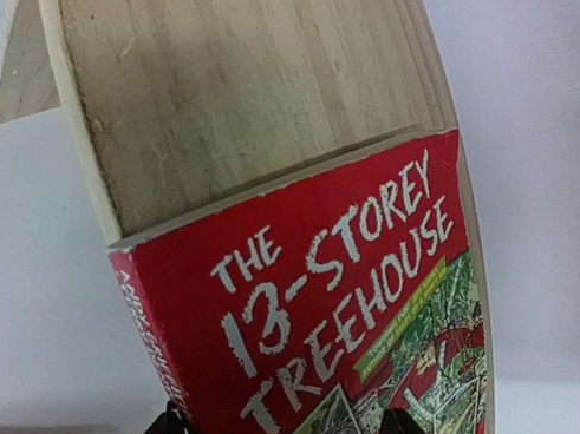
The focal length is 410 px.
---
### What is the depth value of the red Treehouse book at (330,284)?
10.5 centimetres.

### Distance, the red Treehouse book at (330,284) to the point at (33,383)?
25.8 centimetres.

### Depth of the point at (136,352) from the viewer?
29.7 centimetres.

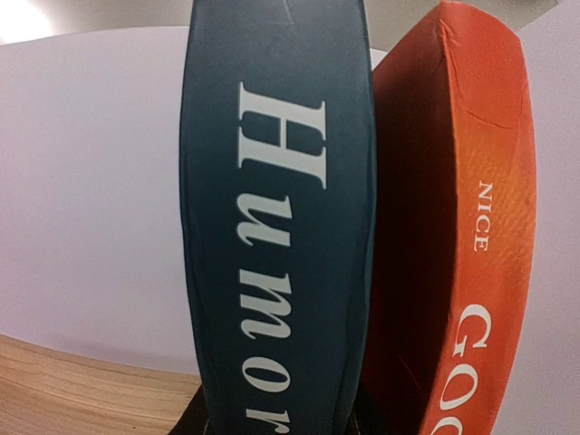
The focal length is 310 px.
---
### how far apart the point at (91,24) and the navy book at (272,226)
61.8 centimetres.

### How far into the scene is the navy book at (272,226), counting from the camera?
5.6 centimetres.

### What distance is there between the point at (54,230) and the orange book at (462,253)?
49.1 centimetres.

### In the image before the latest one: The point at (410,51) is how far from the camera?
18.7 centimetres.

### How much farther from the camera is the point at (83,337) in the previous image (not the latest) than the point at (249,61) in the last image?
21.5 centimetres.

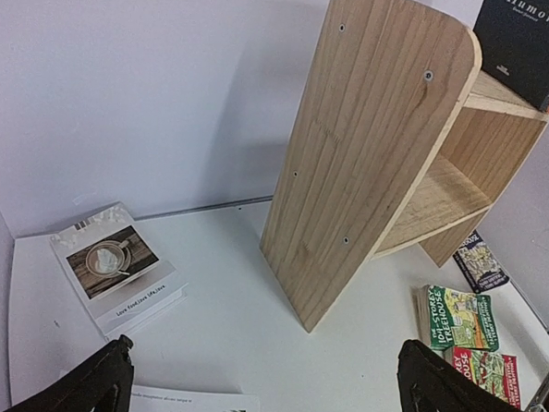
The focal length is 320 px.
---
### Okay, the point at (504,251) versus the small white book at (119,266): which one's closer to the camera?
The small white book at (119,266).

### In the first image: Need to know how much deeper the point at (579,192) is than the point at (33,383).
6.5 centimetres.

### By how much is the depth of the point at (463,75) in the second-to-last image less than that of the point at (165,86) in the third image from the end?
2.7 centimetres.

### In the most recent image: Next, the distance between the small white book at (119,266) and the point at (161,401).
22.4 centimetres.

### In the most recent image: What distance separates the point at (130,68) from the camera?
40.8 centimetres.

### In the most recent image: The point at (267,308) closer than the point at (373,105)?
No.

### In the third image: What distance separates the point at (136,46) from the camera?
38.8 centimetres.

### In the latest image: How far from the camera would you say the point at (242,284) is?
54.1 centimetres.

